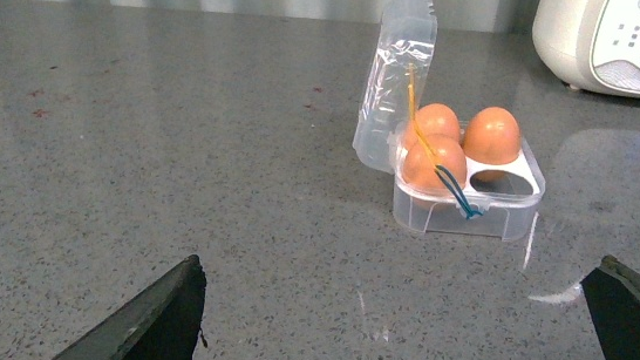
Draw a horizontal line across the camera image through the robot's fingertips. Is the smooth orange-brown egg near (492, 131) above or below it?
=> above
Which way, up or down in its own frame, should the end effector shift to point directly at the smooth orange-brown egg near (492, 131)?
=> down
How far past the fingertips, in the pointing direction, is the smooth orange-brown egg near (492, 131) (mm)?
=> 224 millimetres
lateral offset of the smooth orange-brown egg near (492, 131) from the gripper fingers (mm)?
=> right 90 millimetres
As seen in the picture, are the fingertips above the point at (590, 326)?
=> yes
